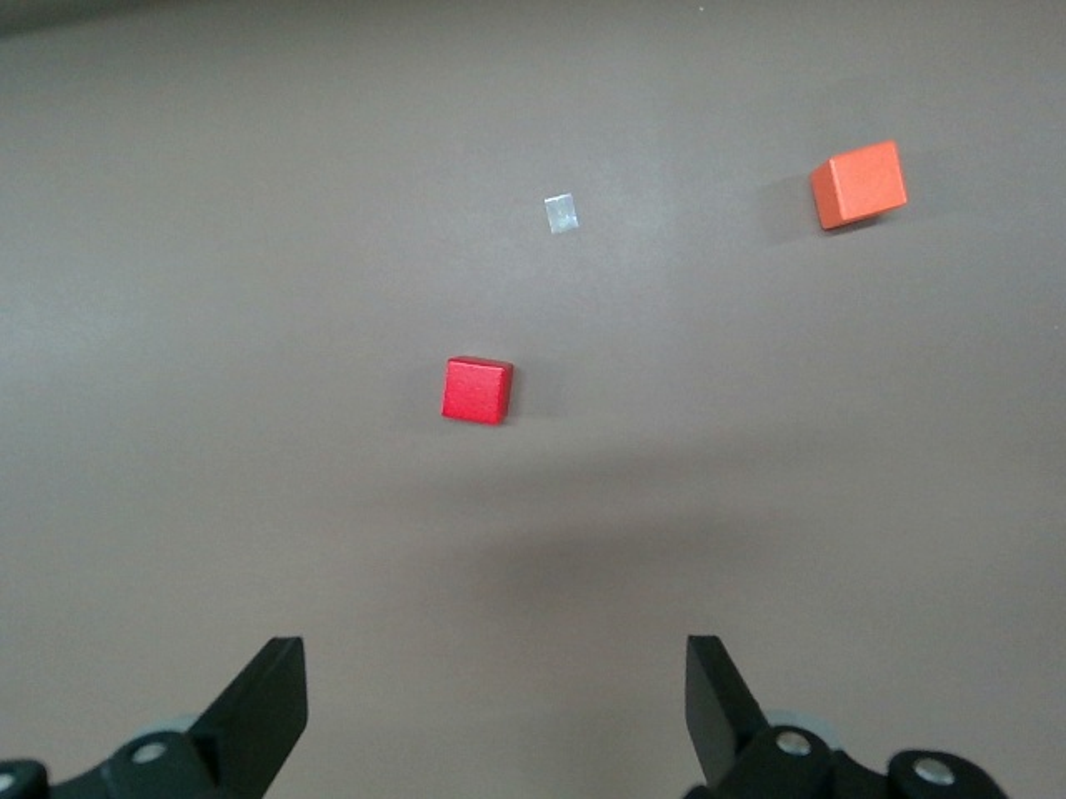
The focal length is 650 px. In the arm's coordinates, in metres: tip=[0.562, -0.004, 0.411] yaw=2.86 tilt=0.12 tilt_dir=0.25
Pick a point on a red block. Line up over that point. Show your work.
Red block: pixel (475, 382)
Going straight down, the gripper lands at: (576, 406)
Offset right in the picture ~ -0.080 m
Offset up in the picture ~ 0.028 m
Picture right, in the arm's axes = (cos(yaw), sin(yaw)) = (cos(2.86), sin(2.86)) = (-0.961, 0.278)
Picture up, in the arm's axes = (-sin(yaw), cos(yaw)) = (-0.278, -0.961)
Move = offset right * picture right + offset up * picture up = -0.080 * (-0.961, 0.278) + 0.028 * (-0.278, -0.961) = (0.069, -0.049) m
New position = tip + move = (0.562, -0.004) + (0.069, -0.049) = (0.631, -0.053) m
Distance to move = sqrt(0.069**2 + (-0.049)**2) = 0.085 m
Lined up before moving (within 0.02 m)? 0.085 >= 0.02, so no
